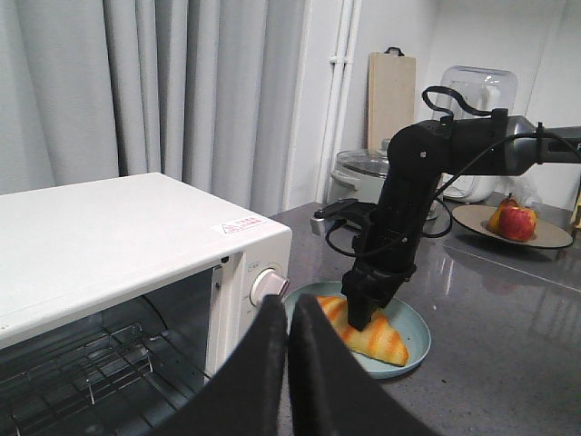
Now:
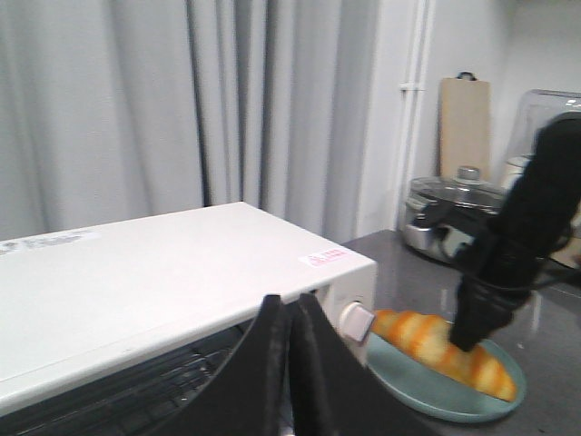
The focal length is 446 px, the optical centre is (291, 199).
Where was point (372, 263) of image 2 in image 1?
[287, 230]
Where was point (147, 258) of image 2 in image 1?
[43, 230]
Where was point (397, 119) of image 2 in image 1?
[325, 91]
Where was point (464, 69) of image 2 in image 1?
[392, 44]
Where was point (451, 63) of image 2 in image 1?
[380, 38]
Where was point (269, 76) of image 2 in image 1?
[190, 41]
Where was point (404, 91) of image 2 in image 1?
[333, 64]
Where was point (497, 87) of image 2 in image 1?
[422, 63]
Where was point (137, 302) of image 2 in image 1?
[25, 276]
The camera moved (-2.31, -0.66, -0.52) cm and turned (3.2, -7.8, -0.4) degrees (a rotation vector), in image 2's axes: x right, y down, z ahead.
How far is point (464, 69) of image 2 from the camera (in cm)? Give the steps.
In image 1: (392, 44)
Lens distortion: small
Without the rotation = (392, 44) rotated by (-3.2, 7.8, 0.4) degrees = (457, 67)
Shift in x = 457 - 464 = -7 px, too small to triangulate
Depth ≈ 126.1 cm
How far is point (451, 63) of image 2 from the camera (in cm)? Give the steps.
In image 1: (380, 38)
Lens distortion: small
Without the rotation = (380, 38) rotated by (-3.2, 7.8, 0.4) degrees = (444, 61)
Shift in x = 444 - 451 = -7 px, too small to triangulate
Depth ≈ 121.0 cm
